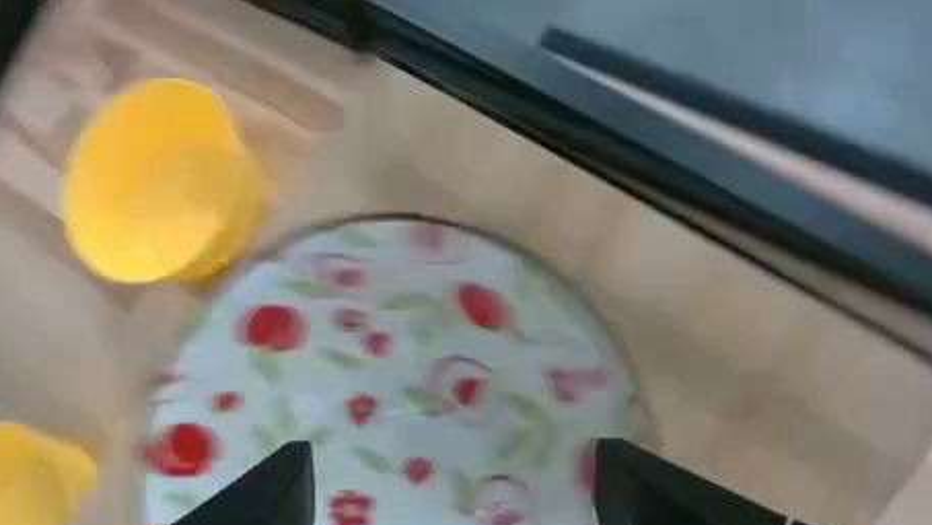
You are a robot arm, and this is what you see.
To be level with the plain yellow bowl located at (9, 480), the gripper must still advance 26.8 centimetres.
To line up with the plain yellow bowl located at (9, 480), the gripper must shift left.
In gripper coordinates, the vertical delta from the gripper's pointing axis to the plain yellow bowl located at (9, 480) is 15.9 centimetres down.
